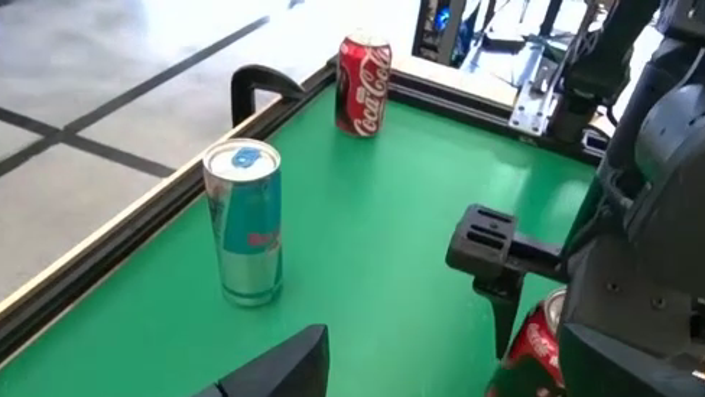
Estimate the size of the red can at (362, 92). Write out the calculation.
Actual span: about 13.2 cm
Endpoints: (359, 136), (366, 35)
Span in the image = sqrt((366 - 359)^2 + (136 - 35)^2) = 101 px
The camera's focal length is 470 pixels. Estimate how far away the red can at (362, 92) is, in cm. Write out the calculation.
Distance from the camera = focal length * actual span / span in the image = 470 * 13.2 / 101 = 61.4 cm
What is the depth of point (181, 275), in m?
0.419
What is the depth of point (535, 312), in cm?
30.1
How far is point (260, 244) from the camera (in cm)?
36.2
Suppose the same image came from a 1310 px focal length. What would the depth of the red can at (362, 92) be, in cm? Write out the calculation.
Distance from the camera = focal length * actual span / span in the image = 1310 * 13.2 / 101 = 171.2 cm
